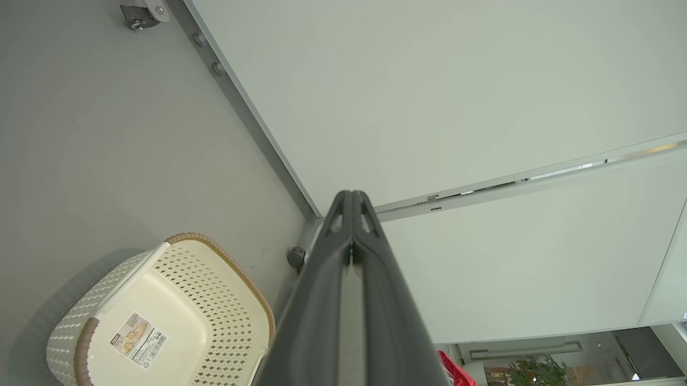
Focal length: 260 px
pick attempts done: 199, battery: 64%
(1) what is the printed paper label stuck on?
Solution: the inside of the basket
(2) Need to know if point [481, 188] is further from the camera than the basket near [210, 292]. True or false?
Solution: true
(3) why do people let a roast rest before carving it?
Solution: resting lets the juices settle back into the meat so it stays moist when you cut it.
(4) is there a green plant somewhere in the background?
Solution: yes, there is
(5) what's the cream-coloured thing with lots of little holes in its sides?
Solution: a plastic basket
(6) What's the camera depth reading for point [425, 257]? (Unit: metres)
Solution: 1.035 m
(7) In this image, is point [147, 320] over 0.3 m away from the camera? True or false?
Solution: true
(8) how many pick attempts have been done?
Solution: 199 pick attempts
